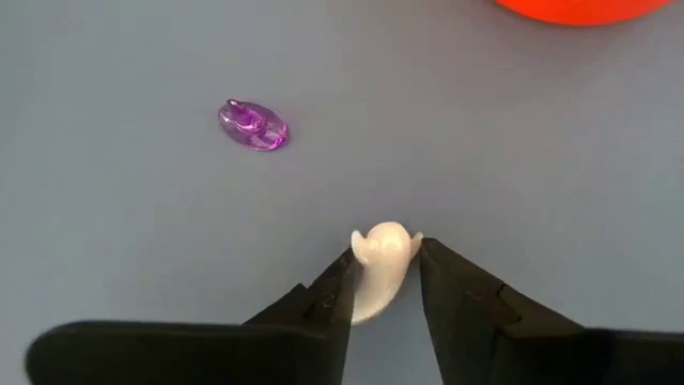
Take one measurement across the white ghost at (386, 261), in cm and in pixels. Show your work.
Real size ~ 2.4 cm
Endpoints: (386, 222), (387, 305)
Size in pixels = sqrt((387 - 386)**2 + (305 - 222)**2) = 83 px
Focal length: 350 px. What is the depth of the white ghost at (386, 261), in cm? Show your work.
Distance from the camera = focal length * real size / size in pixels = 350 * 2.4 / 83 = 10.1 cm
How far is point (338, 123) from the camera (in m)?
0.113
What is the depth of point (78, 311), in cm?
10.9
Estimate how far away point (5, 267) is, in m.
0.111
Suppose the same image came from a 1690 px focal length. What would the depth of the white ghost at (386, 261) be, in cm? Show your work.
Distance from the camera = focal length * real size / size in pixels = 1690 * 2.4 / 83 = 48.9 cm
